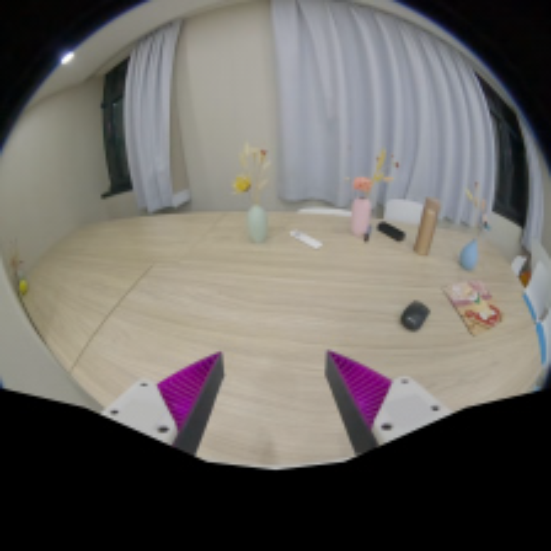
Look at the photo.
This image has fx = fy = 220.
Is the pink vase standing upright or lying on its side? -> The pink vase is standing upright.
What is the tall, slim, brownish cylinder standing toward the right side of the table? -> It looks like a bottle or flask.
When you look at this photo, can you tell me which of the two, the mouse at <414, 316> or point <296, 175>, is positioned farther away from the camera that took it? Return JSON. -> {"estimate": "point <296, 175>"}
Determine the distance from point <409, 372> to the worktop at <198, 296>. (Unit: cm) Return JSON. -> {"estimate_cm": 53.8}
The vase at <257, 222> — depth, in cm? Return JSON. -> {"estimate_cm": 69.9}
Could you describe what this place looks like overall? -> It is a room with a large light wood table, pale walls and long light grey curtains by dark windows. Several vases with flowers stand on the table along with a few small items. Two gripper fingers with purple ribbed pads reach in from the bottom.
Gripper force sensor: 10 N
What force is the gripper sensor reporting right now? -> 10 N
